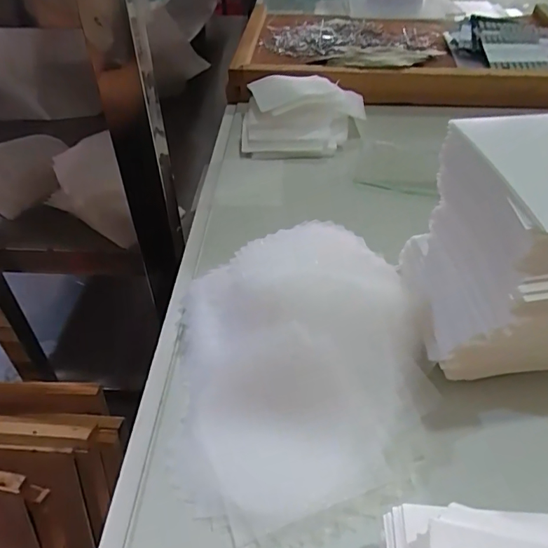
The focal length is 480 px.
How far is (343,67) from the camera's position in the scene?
2.010 feet

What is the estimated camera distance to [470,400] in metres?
0.301

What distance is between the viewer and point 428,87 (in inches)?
23.44

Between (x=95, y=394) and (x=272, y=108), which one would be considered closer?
(x=272, y=108)

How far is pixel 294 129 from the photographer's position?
0.516 meters

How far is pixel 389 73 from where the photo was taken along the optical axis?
0.581 metres

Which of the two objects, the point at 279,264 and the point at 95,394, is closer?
the point at 279,264

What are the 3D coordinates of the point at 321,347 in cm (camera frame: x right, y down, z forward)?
(2.8, 4.4, 28.9)

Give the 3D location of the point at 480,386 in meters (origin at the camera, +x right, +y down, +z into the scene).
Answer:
(0.132, 0.072, 0.310)

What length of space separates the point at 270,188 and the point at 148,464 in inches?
11.73

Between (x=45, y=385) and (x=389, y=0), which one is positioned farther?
(x=389, y=0)

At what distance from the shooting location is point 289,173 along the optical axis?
0.512 metres

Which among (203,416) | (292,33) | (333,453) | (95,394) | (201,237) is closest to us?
(333,453)

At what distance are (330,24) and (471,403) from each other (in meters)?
0.625

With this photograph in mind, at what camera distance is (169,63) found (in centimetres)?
76.3

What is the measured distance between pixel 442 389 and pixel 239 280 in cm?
14.6

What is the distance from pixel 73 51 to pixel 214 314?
1.631ft

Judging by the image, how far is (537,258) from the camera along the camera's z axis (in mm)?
218

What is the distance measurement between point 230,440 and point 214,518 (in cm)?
4.1

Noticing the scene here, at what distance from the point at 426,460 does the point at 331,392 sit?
0.065m

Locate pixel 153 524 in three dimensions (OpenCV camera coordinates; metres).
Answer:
(-0.064, 0.134, 0.260)

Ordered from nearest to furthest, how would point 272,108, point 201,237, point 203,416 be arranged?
point 203,416, point 201,237, point 272,108

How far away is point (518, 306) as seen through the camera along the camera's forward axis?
22.8cm
